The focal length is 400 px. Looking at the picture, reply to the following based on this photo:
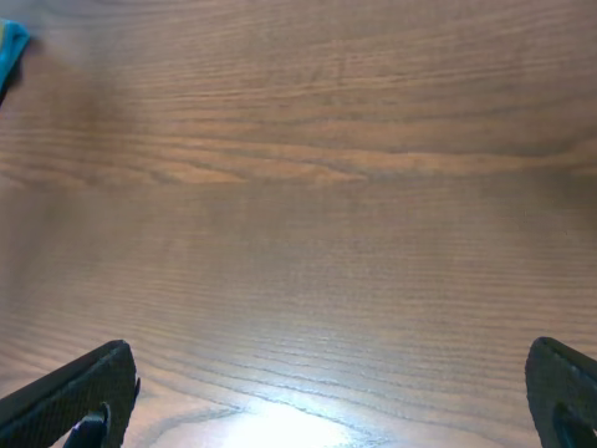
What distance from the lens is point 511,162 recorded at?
0.893ft

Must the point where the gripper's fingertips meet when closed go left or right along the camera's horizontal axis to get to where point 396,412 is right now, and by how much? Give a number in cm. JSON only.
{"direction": "right", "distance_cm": 5.9}

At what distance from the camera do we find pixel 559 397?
76 mm

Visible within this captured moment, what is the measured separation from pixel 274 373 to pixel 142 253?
16.7cm

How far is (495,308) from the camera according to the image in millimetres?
256

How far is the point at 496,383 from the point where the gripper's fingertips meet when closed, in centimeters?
20.3

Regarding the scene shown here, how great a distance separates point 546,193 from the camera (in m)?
0.260

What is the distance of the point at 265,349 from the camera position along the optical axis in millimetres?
309

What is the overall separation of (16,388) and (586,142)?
0.520m

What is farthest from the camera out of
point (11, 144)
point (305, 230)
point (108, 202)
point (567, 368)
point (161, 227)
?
point (11, 144)

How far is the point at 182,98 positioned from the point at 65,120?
154 mm

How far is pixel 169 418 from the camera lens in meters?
0.326

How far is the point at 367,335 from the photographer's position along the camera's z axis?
11.13 inches

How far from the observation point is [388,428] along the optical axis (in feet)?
0.864

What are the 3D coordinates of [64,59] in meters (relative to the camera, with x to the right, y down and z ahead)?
(-0.272, -0.192, 0.484)

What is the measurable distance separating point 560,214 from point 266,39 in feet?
0.953

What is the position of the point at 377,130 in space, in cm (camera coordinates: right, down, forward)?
(6.3, -7.4, 31.6)

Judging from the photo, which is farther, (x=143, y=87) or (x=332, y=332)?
(x=143, y=87)

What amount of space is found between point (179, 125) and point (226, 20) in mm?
115

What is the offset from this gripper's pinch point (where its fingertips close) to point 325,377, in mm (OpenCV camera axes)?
(13, 75, 192)

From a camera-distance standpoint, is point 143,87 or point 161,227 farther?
point 143,87

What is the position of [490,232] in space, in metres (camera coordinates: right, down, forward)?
(0.132, 0.006, 0.267)

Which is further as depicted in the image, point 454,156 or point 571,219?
point 454,156

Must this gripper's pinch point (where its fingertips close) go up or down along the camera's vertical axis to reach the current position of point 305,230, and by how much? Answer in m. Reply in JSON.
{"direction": "up", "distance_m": 0.029}

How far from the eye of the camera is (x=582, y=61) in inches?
10.60

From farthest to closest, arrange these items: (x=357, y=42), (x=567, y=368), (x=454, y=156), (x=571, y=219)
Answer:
(x=357, y=42), (x=454, y=156), (x=571, y=219), (x=567, y=368)

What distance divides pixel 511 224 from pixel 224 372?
0.781 ft
